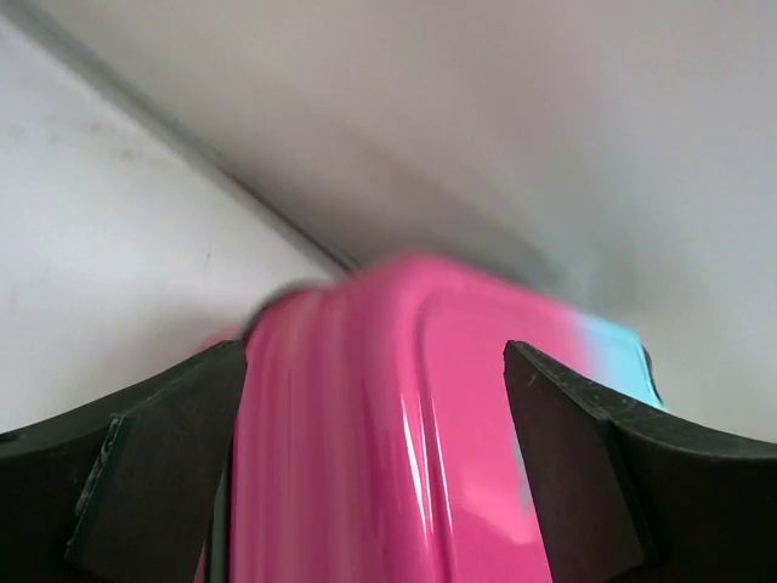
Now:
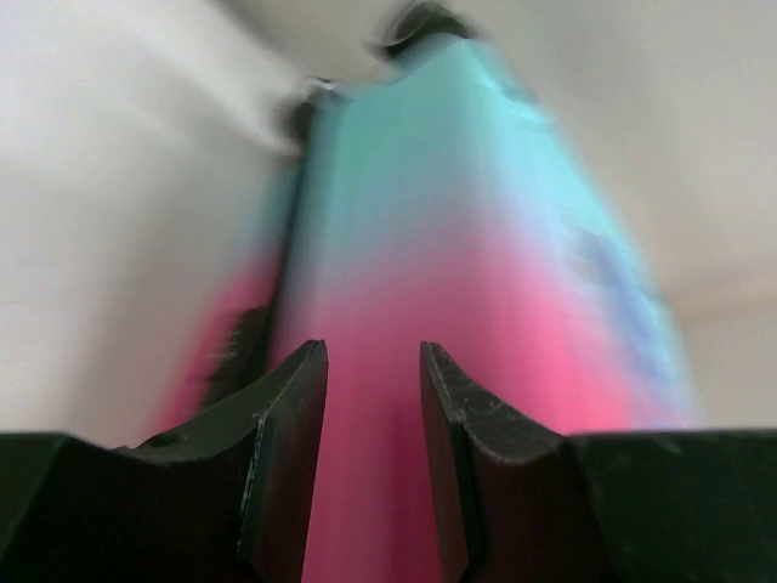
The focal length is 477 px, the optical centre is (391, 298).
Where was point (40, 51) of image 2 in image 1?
[13, 277]
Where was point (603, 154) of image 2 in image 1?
[650, 336]
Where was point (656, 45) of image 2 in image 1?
[716, 251]
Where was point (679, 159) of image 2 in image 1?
[740, 351]
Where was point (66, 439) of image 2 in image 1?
on the gripper
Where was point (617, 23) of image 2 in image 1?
[671, 229]
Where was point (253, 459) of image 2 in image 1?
on the gripper
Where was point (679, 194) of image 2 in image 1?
[739, 380]
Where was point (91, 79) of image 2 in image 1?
[67, 297]
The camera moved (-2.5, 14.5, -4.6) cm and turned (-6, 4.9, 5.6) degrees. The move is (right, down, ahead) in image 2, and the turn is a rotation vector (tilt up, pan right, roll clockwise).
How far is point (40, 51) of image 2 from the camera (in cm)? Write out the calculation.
Match in image 1: (13, 277)
Lens distortion: small
Corrected for the turn = (13, 277) rotated by (6, -4.9, -5.6) degrees = (-64, 265)
Disparity in y = 265 - 51 = 214 px
Pixels from centre = 265 - 298 = -33 px
Depth = (focal length · move down - pixels from centre · move ahead) / disparity = (477 · 14.5 - (-33) · (-4.6)) / 214 = (6916.5 - 151.8) / 214 = 6764.7 / 214 = 31.6 cm
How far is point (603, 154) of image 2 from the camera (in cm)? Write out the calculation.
Match in image 1: (650, 336)
Lens distortion: small
Corrected for the turn = (650, 336) rotated by (6, -4.9, -5.6) degrees = (599, 263)
Disparity in y = 263 - 154 = 109 px
Pixels from centre = 263 - 298 = -35 px
Depth = (focal length · move down - pixels from centre · move ahead) / disparity = (477 · 14.5 - (-35) · (-4.6)) / 109 = (6916.5 - 161) / 109 = 6755.5 / 109 = 62.0 cm
